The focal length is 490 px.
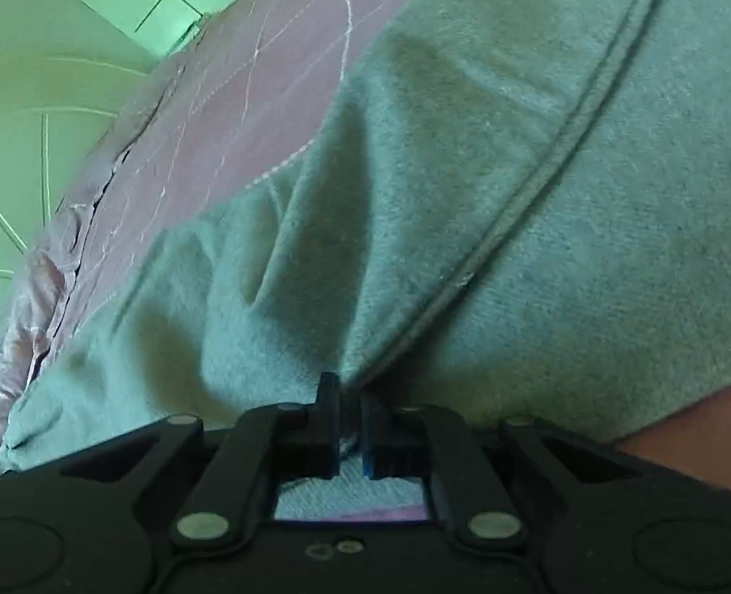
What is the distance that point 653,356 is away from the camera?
0.107 m

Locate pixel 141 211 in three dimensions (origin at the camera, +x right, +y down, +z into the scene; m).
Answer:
(-0.292, -0.109, 0.597)

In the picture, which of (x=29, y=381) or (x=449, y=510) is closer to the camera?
(x=449, y=510)

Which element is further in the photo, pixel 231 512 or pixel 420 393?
pixel 420 393

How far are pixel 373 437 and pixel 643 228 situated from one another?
85 millimetres

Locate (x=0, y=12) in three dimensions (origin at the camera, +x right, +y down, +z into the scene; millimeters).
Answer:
(-1313, -1001, 1204)

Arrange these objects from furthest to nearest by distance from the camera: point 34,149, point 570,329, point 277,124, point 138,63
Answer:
point 138,63 → point 34,149 → point 277,124 → point 570,329

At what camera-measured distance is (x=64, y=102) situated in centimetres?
134.1

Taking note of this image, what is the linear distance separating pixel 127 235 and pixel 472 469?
627 millimetres

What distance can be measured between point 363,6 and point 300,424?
0.422 m

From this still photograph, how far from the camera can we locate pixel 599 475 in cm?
7.7

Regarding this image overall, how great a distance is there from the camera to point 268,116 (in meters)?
0.433

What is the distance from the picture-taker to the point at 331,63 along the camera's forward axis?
39.1 centimetres

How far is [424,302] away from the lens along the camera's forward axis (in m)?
0.142

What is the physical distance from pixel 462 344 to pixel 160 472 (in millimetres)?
90

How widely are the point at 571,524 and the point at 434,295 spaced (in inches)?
3.54

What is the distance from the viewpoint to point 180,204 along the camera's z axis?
483 millimetres

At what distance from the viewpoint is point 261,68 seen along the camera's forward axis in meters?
0.521

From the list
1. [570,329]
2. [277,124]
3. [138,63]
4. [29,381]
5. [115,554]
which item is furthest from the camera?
[138,63]

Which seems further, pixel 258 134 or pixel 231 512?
pixel 258 134

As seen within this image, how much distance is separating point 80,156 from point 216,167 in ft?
3.936

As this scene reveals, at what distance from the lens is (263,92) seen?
47.5cm

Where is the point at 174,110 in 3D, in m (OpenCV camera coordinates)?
(-0.334, -0.323, 0.782)
